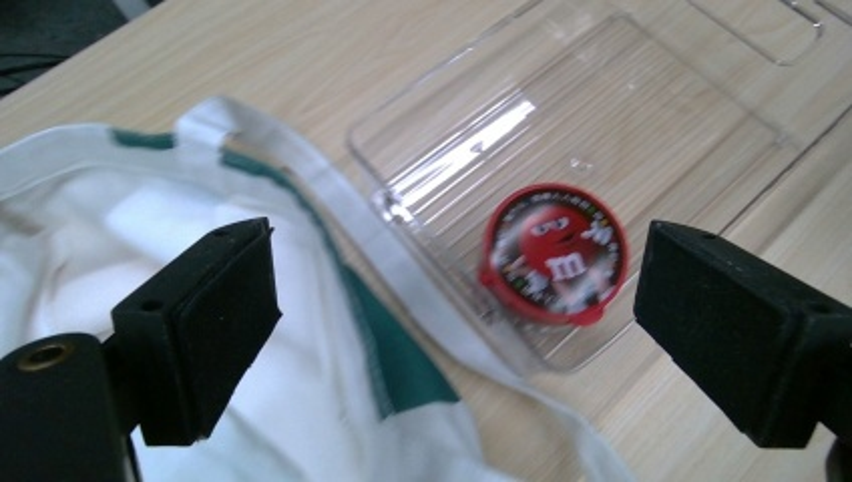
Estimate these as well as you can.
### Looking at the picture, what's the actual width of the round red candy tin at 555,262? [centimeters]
6.2

